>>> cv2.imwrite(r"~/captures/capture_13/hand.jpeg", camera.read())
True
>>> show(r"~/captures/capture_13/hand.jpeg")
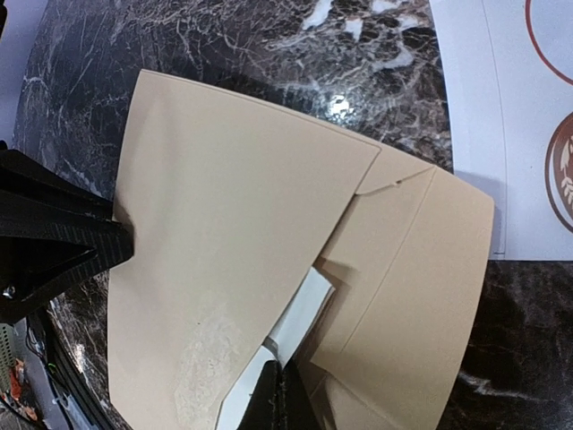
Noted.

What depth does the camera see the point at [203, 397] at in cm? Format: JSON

{"estimate_cm": 11.5}

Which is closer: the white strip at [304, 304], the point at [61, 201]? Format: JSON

{"estimate": "white strip at [304, 304]"}

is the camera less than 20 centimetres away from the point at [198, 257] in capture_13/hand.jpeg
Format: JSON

{"estimate": true}

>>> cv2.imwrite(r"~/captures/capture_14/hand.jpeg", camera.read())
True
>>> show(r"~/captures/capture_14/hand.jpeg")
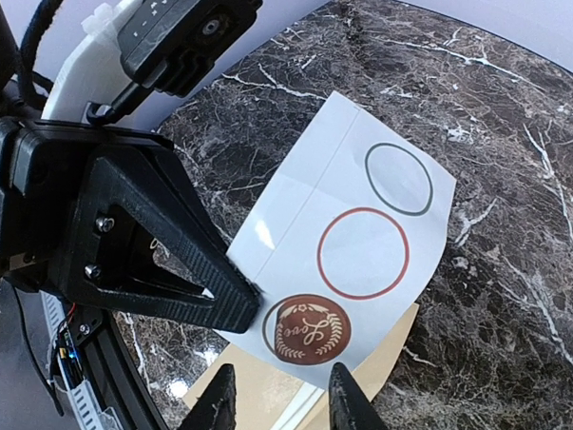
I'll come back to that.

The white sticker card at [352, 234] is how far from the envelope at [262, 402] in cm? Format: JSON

{"estimate_cm": 23.0}

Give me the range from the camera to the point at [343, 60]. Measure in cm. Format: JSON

{"estimate_cm": 46.3}

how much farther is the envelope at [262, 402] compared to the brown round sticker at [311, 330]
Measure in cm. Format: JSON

{"estimate_cm": 15.3}

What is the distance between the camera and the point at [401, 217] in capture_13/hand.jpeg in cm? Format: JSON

{"estimate_cm": 7.2}

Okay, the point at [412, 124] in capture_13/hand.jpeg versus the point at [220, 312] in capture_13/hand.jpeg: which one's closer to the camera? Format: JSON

{"estimate": "point at [412, 124] in capture_13/hand.jpeg"}

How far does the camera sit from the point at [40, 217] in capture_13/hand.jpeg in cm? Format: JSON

{"estimate_cm": 9.4}

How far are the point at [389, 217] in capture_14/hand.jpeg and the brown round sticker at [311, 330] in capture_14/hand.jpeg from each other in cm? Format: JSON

{"estimate_cm": 4.8}

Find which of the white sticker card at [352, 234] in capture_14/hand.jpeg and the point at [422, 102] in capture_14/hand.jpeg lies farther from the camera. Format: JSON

{"estimate": "point at [422, 102] in capture_14/hand.jpeg"}

